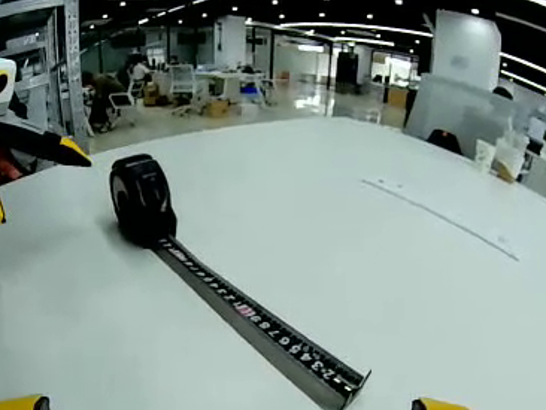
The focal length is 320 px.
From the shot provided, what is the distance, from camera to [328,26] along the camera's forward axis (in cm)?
537.3

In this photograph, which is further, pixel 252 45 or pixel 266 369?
pixel 252 45

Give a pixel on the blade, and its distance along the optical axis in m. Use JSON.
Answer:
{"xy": [249, 315], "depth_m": 0.222}

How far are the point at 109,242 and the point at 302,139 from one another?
1.726 ft

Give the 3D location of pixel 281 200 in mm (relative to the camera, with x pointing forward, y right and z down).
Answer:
(425, 11, -6)

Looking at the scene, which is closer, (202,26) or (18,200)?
(18,200)

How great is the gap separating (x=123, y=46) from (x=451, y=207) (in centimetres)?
600.3

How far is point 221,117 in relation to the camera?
4274 millimetres

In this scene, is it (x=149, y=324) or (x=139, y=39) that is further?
(x=139, y=39)

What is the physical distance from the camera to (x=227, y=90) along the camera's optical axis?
4.557 m

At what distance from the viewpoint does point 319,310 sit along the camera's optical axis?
24.8 cm

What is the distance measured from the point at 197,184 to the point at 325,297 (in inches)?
10.85

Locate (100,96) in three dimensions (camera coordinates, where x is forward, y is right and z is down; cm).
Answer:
(381.4, -235.1, -162.9)

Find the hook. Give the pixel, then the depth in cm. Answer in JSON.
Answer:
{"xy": [358, 385], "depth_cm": 16.9}

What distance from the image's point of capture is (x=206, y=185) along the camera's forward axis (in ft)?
1.487

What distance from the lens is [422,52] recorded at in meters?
4.775

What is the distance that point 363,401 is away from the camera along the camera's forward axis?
172mm

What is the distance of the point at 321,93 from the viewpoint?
5206 millimetres

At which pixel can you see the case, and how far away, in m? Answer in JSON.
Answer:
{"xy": [142, 199], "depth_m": 0.293}

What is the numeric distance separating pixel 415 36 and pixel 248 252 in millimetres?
6223
